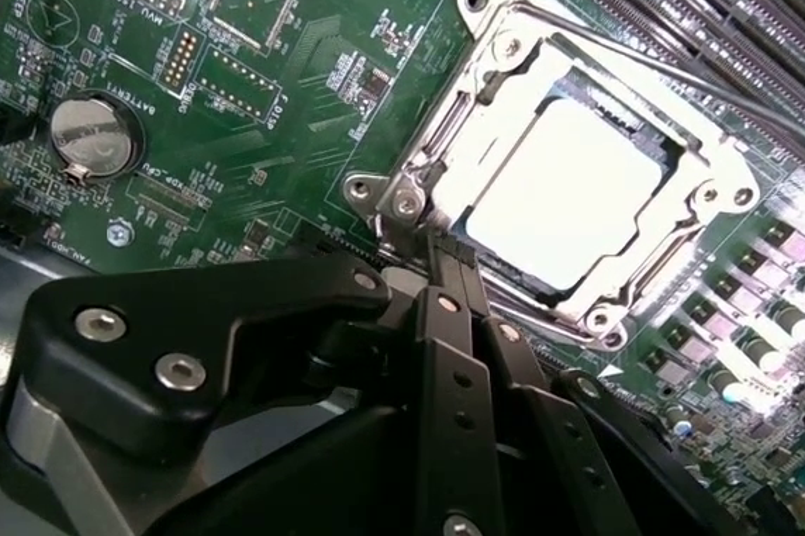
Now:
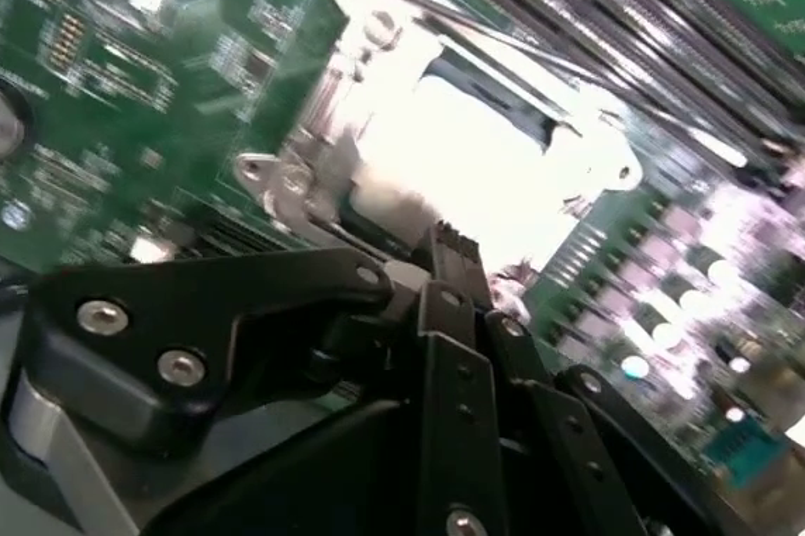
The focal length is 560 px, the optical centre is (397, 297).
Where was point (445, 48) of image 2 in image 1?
[572, 68]
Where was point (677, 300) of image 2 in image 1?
[787, 327]
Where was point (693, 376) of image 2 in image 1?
[789, 400]
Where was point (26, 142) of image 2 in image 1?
[136, 161]
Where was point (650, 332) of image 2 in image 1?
[755, 358]
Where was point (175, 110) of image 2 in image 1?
[287, 129]
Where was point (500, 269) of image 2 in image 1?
[606, 293]
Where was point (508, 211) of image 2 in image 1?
[623, 236]
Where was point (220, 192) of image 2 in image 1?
[327, 212]
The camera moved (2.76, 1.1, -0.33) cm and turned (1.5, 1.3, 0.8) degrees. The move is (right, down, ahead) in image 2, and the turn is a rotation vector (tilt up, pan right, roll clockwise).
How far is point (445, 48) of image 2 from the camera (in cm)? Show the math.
Match in image 1: (572, 68)
Lens distortion: small
Corrected for the turn = (572, 68) rotated by (-1.5, -1.3, -0.8) degrees = (553, 84)
Disparity in x = 553 - 445 = 108 px
Pixels from centre = 553 - 397 = 156 px
Depth = (focal length * move right - pixels from centre * move ahead) / disparity = (560 * 2.76 - 156 * (-0.33)) / 108 = (1545.6 - (-51.48)) / 108 = 1597.08 / 108 = 14.8 cm
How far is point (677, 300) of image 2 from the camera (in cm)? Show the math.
Match in image 1: (787, 327)
Lens distortion: small
Corrected for the turn = (787, 327) rotated by (-1.5, -1.3, -0.8) degrees = (769, 336)
Disparity in x = 769 - 677 = 92 px
Pixels from centre = 769 - 397 = 372 px
Depth = (focal length * move right - pixels from centre * move ahead) / disparity = (560 * 2.76 - 372 * (-0.33)) / 92 = (1545.6 - (-122.76)) / 92 = 1668.36 / 92 = 18.1 cm
